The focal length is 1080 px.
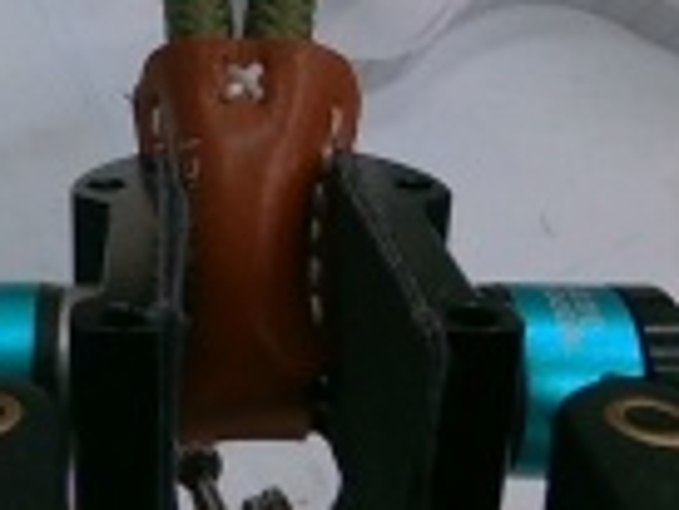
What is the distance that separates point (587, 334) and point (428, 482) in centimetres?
1.6

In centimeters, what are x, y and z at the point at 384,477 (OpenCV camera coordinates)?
(0.3, 1.7, 8.6)

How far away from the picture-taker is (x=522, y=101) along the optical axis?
289 mm

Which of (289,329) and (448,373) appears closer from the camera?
(448,373)

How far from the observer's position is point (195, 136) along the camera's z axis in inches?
3.80

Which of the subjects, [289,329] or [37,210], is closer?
[289,329]

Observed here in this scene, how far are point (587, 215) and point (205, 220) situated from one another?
0.667ft

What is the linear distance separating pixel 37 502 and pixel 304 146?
48mm

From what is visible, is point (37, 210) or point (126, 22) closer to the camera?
point (37, 210)

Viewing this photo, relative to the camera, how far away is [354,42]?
0.261m

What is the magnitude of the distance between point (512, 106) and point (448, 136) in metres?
0.021

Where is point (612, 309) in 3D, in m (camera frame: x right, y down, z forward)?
(0.020, 0.004, 0.086)

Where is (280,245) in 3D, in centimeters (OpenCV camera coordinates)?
(-0.6, -0.1, 9.8)

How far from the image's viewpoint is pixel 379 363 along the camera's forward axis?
3.43 inches

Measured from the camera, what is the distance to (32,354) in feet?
0.258

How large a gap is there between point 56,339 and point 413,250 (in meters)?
0.029

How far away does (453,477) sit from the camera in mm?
81

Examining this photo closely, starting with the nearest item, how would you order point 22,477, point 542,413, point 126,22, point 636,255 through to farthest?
point 22,477 < point 542,413 < point 126,22 < point 636,255

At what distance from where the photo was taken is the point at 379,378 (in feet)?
0.287

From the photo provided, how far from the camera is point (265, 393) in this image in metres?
0.097

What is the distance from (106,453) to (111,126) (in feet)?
0.594

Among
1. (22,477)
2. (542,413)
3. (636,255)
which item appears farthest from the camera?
(636,255)

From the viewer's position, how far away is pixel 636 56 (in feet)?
1.003
